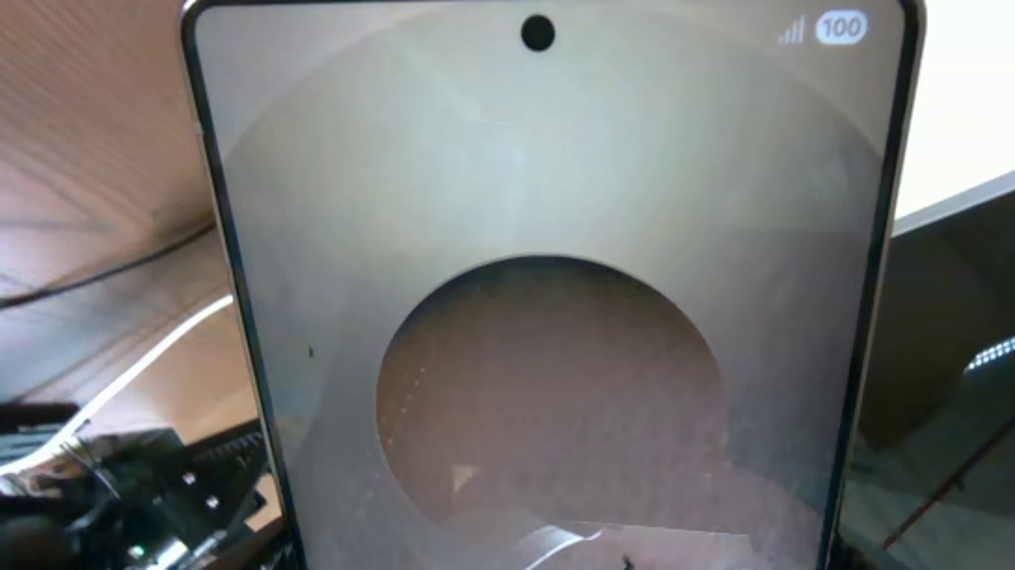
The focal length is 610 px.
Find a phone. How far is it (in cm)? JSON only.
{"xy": [555, 192], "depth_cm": 7.5}
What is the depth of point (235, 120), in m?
0.074
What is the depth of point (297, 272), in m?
0.081
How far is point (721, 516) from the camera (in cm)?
9.2
